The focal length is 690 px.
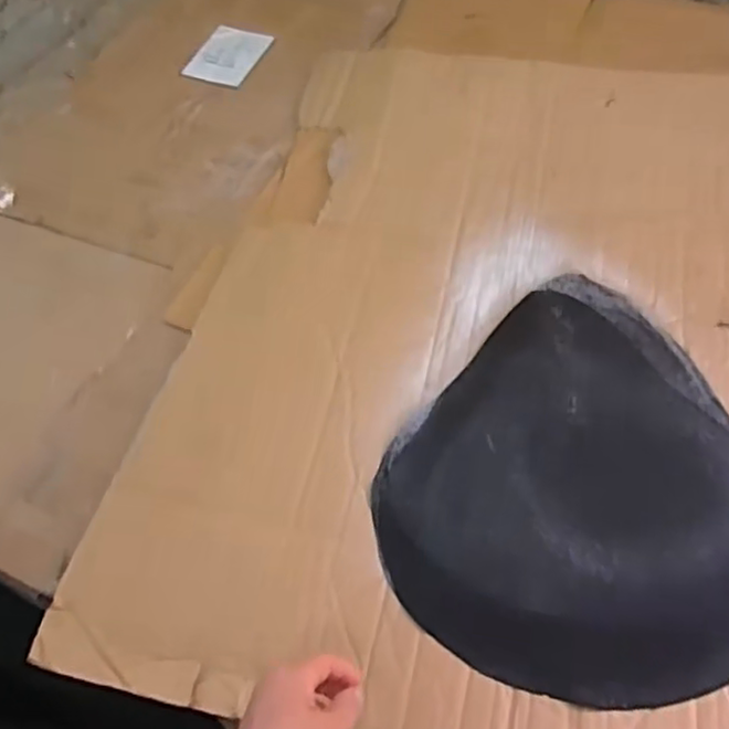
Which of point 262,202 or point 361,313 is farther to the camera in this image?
point 262,202

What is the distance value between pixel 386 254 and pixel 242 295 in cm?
17.3

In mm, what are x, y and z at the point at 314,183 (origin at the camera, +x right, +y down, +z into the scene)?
(-64, -238, 889)

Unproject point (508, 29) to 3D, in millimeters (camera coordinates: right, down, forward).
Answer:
(230, -536, 1044)

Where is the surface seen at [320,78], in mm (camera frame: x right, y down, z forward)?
(-65, -434, 1017)

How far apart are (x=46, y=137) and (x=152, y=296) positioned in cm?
37.5

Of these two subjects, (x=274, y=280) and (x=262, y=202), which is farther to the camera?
(x=262, y=202)

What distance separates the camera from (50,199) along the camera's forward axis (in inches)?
37.62

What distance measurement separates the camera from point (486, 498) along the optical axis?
644 mm

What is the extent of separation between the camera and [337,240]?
83.3 cm

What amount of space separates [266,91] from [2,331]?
0.503m

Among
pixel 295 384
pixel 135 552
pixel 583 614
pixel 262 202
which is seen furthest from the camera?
pixel 262 202

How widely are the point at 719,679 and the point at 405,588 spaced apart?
0.263m

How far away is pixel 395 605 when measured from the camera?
0.626 m

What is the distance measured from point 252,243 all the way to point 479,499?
42.0 centimetres

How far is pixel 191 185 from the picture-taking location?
0.938 m

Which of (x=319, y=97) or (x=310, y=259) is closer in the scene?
(x=310, y=259)

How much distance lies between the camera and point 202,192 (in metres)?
0.926

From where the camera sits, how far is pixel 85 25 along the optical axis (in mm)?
1134

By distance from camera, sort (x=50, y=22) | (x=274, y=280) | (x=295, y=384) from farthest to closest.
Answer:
(x=50, y=22)
(x=274, y=280)
(x=295, y=384)

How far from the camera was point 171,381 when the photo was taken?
74.1cm

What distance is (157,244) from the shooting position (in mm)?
881

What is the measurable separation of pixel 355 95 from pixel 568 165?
1.059ft
